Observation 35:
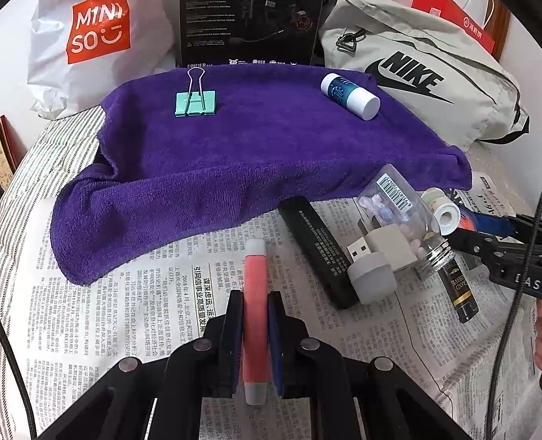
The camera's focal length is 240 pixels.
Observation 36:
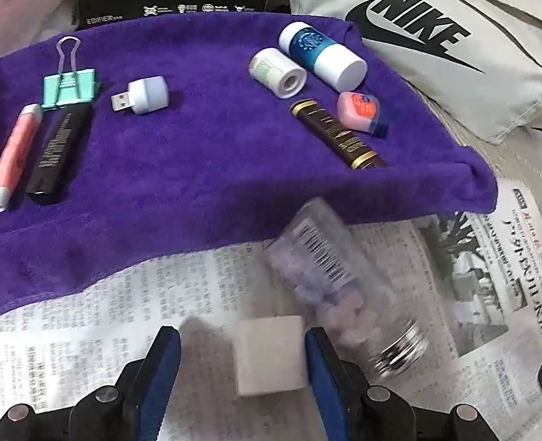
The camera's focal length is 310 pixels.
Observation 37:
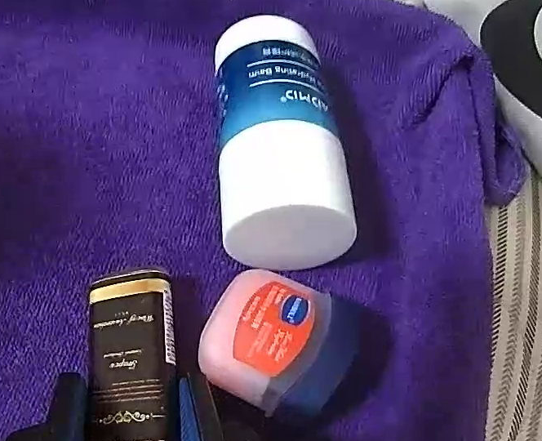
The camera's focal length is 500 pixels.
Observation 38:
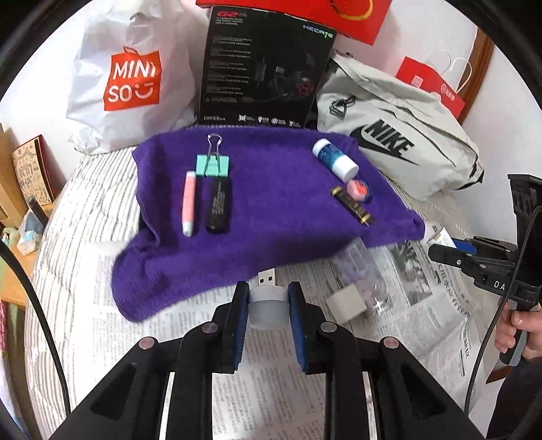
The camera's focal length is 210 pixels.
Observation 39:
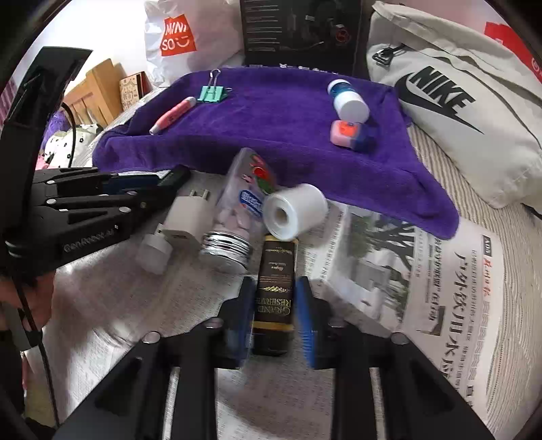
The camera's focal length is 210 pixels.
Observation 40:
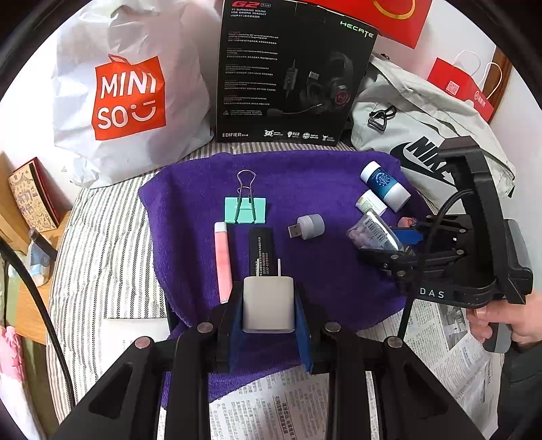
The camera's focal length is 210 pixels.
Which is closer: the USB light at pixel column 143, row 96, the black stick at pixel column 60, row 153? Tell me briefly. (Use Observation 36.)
The black stick, I think.
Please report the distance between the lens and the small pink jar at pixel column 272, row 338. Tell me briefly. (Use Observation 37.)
4.5 in or so.
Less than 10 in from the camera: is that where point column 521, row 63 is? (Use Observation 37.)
Yes
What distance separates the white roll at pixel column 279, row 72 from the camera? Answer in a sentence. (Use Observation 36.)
I'd estimate 7.9 in.
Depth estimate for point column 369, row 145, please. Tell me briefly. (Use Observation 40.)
12.3 in or so.
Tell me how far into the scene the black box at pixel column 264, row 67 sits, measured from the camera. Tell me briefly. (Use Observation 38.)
About 10.4 in from the camera.
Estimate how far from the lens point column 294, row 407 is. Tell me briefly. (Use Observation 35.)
Approximately 3.5 in.
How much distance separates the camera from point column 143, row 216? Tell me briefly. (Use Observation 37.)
About 5.9 in from the camera.
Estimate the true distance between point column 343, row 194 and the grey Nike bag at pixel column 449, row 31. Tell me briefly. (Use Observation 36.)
Close to 9.4 in.
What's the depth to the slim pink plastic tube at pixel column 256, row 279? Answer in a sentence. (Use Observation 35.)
I'd estimate 4.6 in.
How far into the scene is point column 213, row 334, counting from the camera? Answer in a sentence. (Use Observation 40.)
It's about 2.9 in away.
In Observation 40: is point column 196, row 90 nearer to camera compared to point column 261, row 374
No
